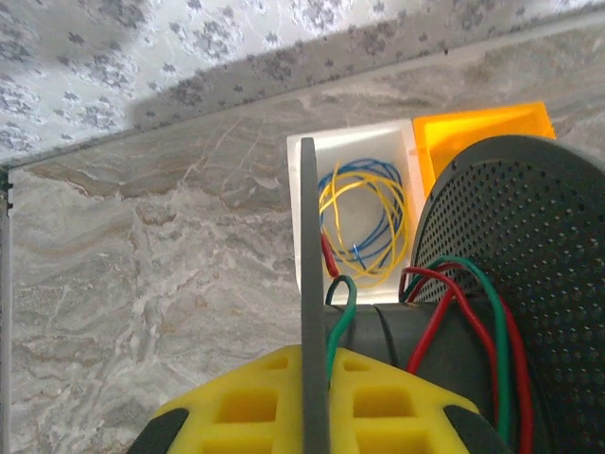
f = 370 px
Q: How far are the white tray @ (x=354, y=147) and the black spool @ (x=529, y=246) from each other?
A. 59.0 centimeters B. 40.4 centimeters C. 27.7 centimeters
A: C
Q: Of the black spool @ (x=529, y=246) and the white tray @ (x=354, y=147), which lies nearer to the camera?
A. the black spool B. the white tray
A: A
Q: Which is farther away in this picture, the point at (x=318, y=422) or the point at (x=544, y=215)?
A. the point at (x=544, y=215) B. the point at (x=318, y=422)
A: A
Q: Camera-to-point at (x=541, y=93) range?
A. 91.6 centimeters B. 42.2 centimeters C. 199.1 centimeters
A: B
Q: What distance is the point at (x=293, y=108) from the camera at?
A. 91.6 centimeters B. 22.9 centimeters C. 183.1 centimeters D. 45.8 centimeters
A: D
